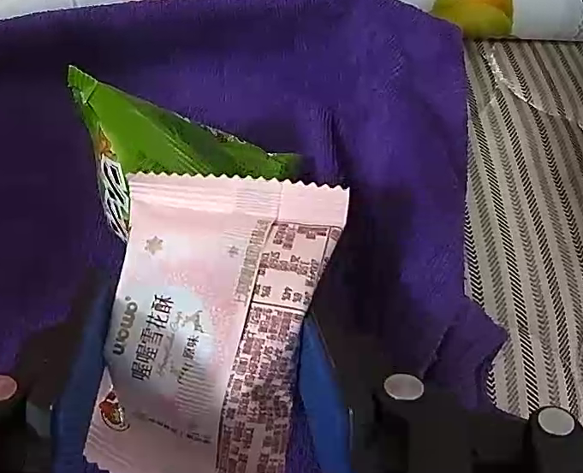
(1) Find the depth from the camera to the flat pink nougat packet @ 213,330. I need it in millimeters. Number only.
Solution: 108
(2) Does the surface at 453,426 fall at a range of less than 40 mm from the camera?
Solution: No.
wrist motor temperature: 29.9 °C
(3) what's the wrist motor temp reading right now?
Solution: The wrist motor temperature reads 29.9 °C.
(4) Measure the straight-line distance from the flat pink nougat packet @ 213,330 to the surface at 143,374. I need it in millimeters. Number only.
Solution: 19
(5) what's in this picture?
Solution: A gripper's blue-sided fingers are around a pink snack packet, with a green packet behind it, over a purple cloth on a striped fabric.
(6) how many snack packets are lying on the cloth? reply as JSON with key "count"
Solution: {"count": 2}
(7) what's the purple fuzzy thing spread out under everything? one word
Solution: Towel
